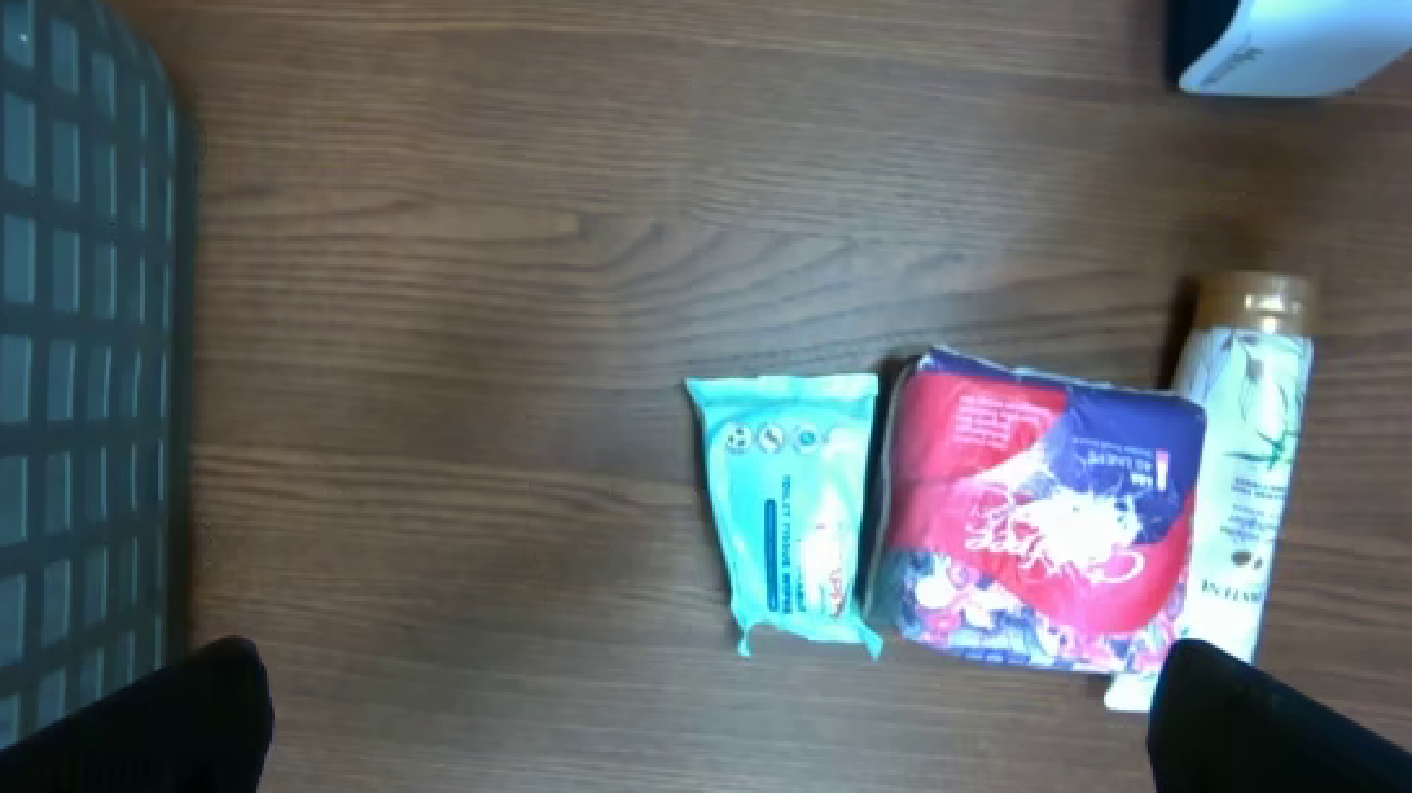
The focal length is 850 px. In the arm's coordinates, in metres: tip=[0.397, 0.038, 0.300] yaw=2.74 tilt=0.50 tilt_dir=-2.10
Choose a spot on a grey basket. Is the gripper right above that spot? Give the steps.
Grey basket: pixel (27, 138)
Going straight down, the gripper lands at: (649, 483)
Offset right in the picture ≈ -0.193 m
Offset up in the picture ≈ 0.115 m
Picture right, in the arm's axes = (cos(yaw), sin(yaw)) = (cos(2.74), sin(2.74)) = (-0.920, 0.391)
Picture up, in the arm's axes = (-sin(yaw), cos(yaw)) = (-0.391, -0.920)
Move = offset right × picture right + offset up × picture up = -0.193 × (-0.920, 0.391) + 0.115 × (-0.391, -0.920) = (0.133, -0.181) m
New position = tip + move = (0.397, 0.038) + (0.133, -0.181) = (0.530, -0.143) m
Distance to move = √(0.133² + (-0.181)²) = 0.225 m
Lined up (within 0.02 m)? 0.225 ≥ 0.02, so no
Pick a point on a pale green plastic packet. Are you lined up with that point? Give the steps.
Pale green plastic packet: pixel (786, 423)
Going straight down, the gripper lands at: (649, 483)
Offset right in the picture ≈ 0.060 m
Offset up in the picture ≈ 0.029 m
Picture right, in the arm's axes = (cos(yaw), sin(yaw)) = (cos(2.74), sin(2.74)) = (-0.920, 0.391)
Picture up, in the arm's axes = (-sin(yaw), cos(yaw)) = (-0.391, -0.920)
Move = offset right × picture right + offset up × picture up = 0.060 × (-0.920, 0.391) + 0.029 × (-0.391, -0.920) = (-0.067, -0.003) m
New position = tip + move = (0.397, 0.038) + (-0.067, -0.003) = (0.330, 0.035) m
Distance to move = √((-0.067)² + (-0.003)²) = 0.067 m
Lined up (within 0.02 m)? 0.067 ≥ 0.02, so no
